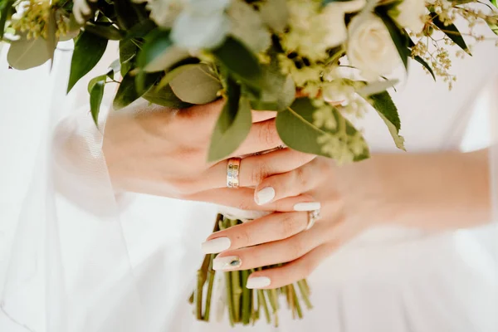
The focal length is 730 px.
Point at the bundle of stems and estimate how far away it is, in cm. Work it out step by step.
Pixel: (243, 295)
Edge pixels: (197, 275), (309, 309)
Apparent size = sqrt((309 - 197)^2 + (309 - 275)^2) = 117 px
Actual size ≈ 8.8 cm
Depth = focal length * actual size / apparent size = 730 * 8.8 / 117 = 54.9 cm
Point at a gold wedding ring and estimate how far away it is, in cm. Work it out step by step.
Pixel: (233, 172)
Edge pixels: (231, 187), (234, 158)
Apparent size = sqrt((234 - 231)^2 + (187 - 158)^2) = 29 px
Actual size ≈ 2.0 cm
Depth = focal length * actual size / apparent size = 730 * 2.0 / 29 = 50.3 cm
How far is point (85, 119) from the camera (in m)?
0.497
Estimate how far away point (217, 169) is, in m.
0.495
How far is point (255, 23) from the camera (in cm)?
32.7
